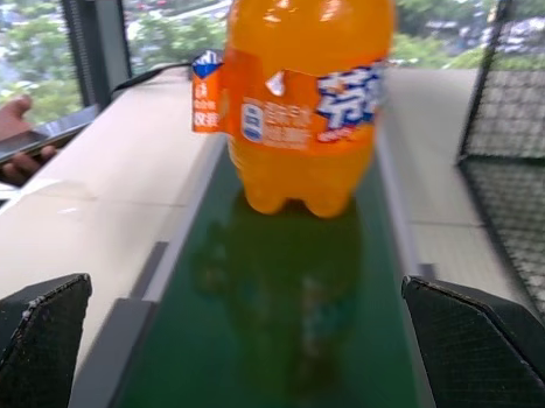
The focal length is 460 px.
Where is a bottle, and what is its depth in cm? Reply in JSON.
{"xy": [308, 34], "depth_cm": 17.3}
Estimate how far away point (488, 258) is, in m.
0.267
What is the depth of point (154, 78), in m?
0.648
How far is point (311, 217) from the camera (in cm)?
21.2
